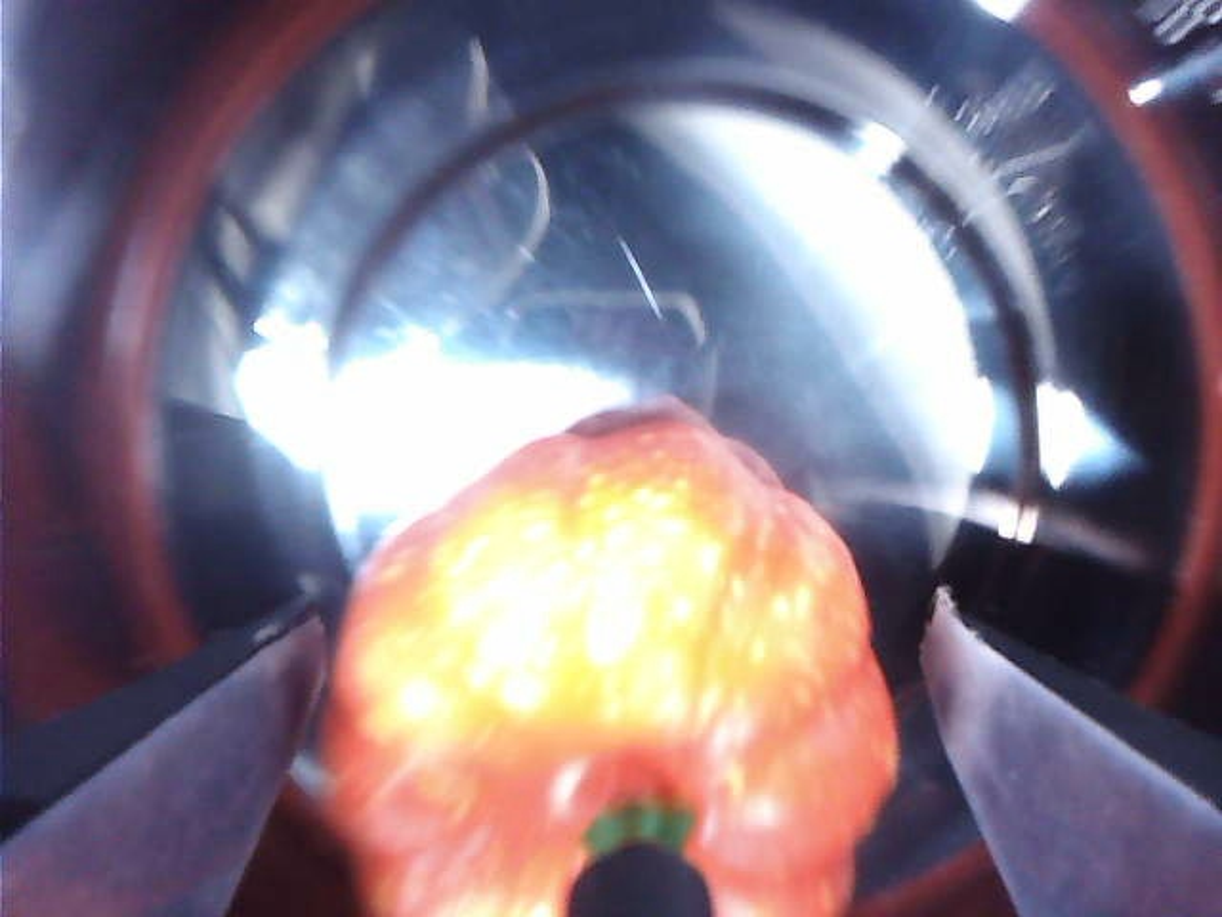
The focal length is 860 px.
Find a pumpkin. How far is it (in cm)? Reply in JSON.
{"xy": [611, 652], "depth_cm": 9.7}
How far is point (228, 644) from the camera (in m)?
0.097
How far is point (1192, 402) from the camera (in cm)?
15.7
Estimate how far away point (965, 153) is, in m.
0.161
